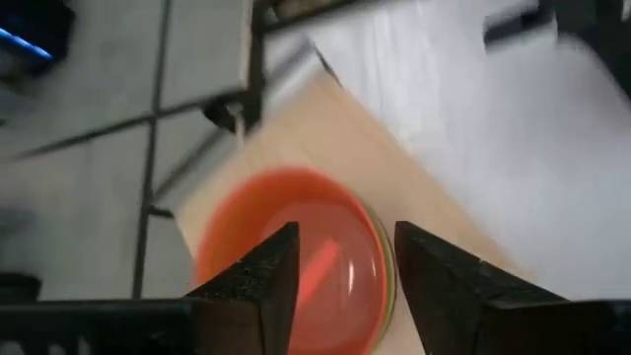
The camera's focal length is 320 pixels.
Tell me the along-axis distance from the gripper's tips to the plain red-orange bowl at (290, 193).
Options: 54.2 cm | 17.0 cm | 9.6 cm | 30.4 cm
9.6 cm

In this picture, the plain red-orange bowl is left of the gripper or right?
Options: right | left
left

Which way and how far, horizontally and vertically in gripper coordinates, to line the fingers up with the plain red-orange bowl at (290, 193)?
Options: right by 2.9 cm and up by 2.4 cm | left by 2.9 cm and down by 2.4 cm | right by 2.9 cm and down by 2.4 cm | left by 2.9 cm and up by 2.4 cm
left by 2.9 cm and down by 2.4 cm

